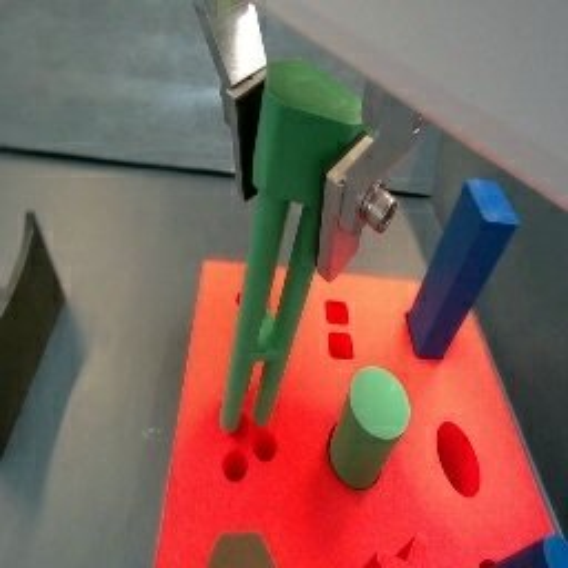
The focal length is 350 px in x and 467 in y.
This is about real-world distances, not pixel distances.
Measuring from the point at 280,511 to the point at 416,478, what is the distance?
0.09 m

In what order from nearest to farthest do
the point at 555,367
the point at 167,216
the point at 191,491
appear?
the point at 191,491 → the point at 555,367 → the point at 167,216

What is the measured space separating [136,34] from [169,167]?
13.4 cm

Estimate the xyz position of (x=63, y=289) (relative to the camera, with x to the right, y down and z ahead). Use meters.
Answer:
(-0.198, 0.004, 0.317)

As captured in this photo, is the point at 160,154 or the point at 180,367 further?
the point at 160,154

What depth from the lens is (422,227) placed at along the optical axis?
1.418ft

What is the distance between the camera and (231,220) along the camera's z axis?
0.40 metres

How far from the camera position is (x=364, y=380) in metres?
0.19

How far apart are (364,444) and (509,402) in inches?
8.22

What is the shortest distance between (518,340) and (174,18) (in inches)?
18.71

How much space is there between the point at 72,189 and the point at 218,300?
254 millimetres

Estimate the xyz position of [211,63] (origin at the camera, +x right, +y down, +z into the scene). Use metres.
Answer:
(-0.084, -0.213, 0.442)

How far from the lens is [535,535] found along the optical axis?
0.20 meters

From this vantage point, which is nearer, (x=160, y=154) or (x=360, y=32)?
(x=360, y=32)

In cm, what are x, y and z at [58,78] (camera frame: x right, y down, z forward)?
(-27.4, -19.3, 42.9)

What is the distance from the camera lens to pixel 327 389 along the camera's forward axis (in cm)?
24.2

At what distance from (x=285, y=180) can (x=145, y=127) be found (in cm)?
37.6

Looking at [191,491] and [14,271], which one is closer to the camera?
[191,491]

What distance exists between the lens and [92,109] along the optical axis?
1.412 ft

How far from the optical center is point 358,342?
265mm

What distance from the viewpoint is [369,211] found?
0.348 feet

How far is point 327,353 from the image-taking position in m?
0.26

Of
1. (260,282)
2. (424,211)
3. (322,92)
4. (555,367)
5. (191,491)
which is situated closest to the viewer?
(322,92)
